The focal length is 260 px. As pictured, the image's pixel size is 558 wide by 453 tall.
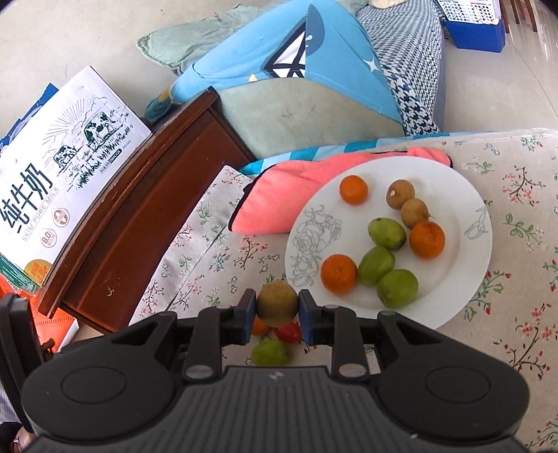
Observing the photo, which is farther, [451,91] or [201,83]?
[451,91]

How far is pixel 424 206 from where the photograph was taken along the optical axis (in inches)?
8.01

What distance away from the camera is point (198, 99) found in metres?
0.420

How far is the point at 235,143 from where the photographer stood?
516 mm

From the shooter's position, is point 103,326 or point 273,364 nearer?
point 273,364

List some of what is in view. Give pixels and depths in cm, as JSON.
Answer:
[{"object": "brownish-green fruit", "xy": [278, 302], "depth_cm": 12.8}]

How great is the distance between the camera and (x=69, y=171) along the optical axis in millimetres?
323

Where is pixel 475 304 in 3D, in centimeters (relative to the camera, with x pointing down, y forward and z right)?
(5.5, 15.3, 15.7)

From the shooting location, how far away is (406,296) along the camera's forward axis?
0.172 metres

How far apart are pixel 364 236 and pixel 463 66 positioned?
139.6 cm

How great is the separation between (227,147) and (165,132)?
147mm

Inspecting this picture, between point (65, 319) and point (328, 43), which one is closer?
point (328, 43)

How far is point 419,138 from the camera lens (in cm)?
30.6

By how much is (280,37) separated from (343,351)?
0.377m

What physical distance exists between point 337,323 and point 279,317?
0.163 feet

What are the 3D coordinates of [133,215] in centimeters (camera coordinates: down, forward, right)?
(-3.0, 37.5, -22.8)

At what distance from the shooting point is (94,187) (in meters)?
0.359

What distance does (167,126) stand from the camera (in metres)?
0.383
